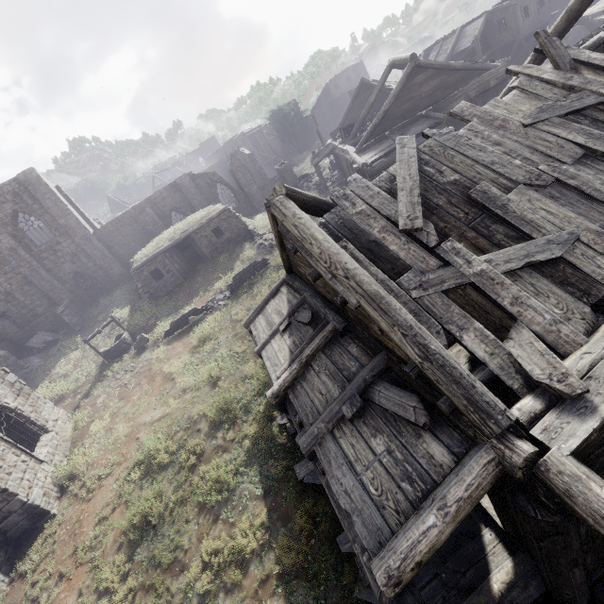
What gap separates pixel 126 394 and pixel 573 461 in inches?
705

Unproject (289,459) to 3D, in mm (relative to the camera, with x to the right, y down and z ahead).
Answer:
(-384, 4736, 9102)

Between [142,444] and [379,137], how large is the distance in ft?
65.2

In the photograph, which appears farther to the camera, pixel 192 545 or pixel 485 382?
pixel 192 545

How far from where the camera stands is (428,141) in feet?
19.9

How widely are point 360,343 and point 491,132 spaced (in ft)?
15.8

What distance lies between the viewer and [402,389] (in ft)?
16.7

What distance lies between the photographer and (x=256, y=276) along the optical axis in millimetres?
19219

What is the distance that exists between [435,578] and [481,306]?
4.91m

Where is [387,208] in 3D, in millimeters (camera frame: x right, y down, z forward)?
(1563, -1719, 5527)

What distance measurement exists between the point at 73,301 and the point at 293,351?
27208 millimetres

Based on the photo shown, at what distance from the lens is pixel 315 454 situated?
5.56m

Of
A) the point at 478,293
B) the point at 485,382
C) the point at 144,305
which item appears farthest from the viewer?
the point at 144,305

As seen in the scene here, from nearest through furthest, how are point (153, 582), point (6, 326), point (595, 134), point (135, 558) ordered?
1. point (595, 134)
2. point (153, 582)
3. point (135, 558)
4. point (6, 326)

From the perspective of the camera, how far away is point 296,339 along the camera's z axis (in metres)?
8.18

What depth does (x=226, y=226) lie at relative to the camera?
23.5 metres

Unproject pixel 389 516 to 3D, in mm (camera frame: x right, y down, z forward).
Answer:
(1164, 2863, 4027)

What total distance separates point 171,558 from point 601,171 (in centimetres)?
1271

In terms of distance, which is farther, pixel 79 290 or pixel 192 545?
pixel 79 290

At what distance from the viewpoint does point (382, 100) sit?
28547 mm

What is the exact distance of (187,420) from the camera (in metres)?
12.3

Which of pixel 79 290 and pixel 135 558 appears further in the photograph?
pixel 79 290

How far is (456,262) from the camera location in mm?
4699
